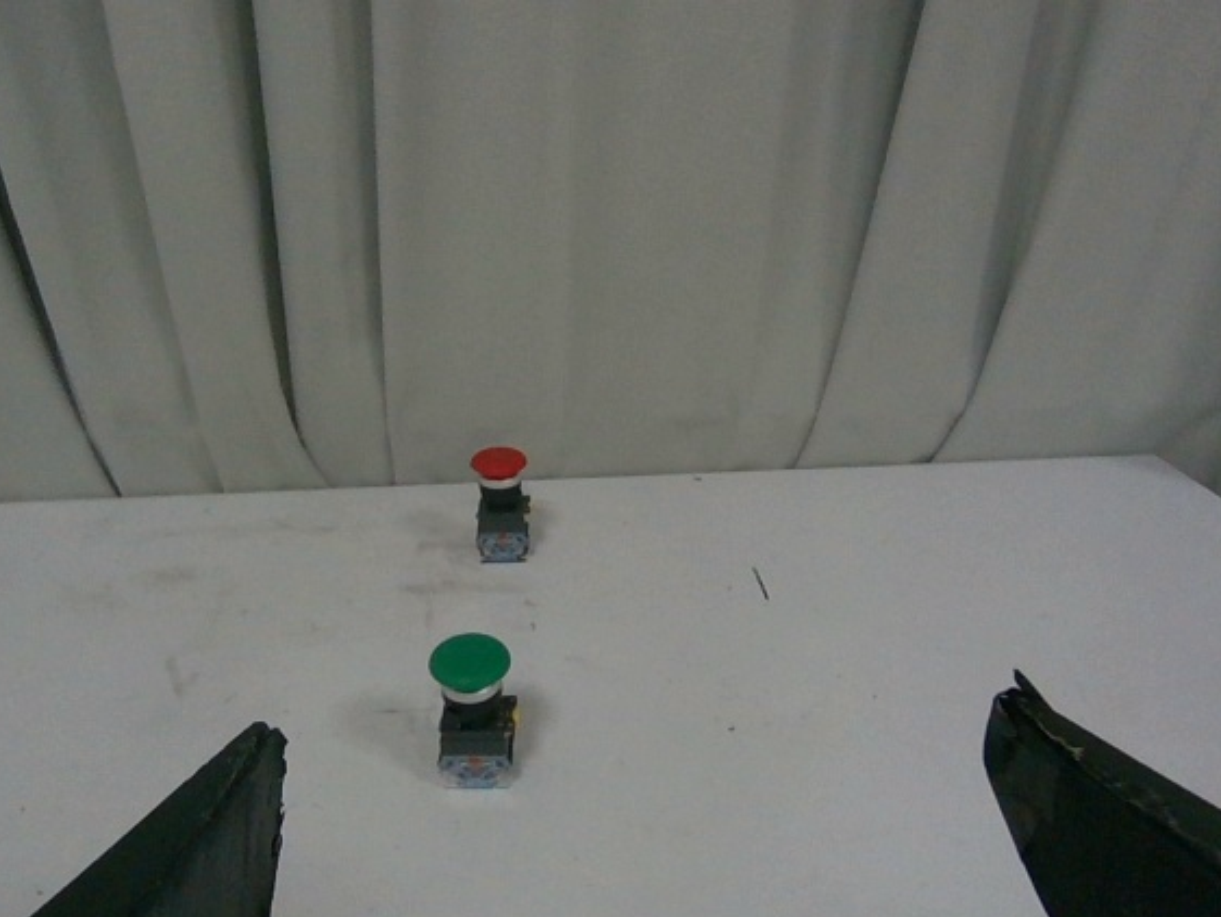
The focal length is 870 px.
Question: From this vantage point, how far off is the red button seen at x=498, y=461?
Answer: approximately 58.5 centimetres

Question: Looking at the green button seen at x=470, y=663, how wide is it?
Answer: approximately 3.6 centimetres

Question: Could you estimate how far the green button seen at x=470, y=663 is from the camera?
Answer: approximately 40.2 centimetres

